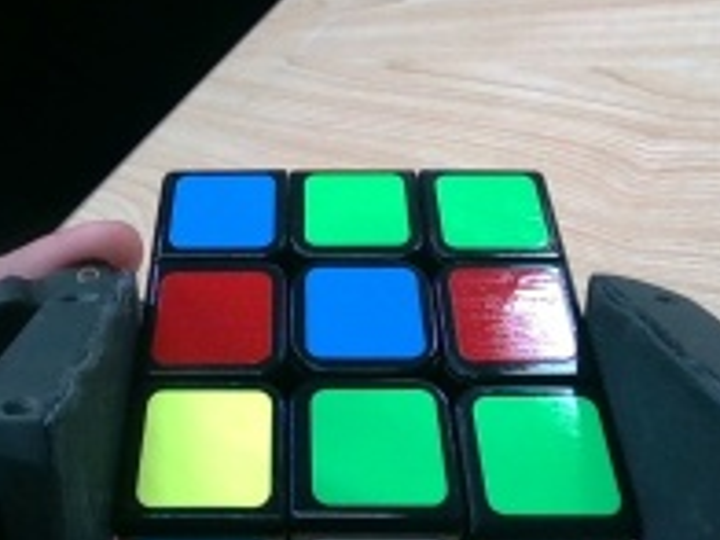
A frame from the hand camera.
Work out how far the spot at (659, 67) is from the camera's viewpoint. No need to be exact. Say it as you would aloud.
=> Thirty centimetres
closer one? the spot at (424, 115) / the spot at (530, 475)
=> The spot at (530, 475)
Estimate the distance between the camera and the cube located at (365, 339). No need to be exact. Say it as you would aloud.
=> Ten centimetres
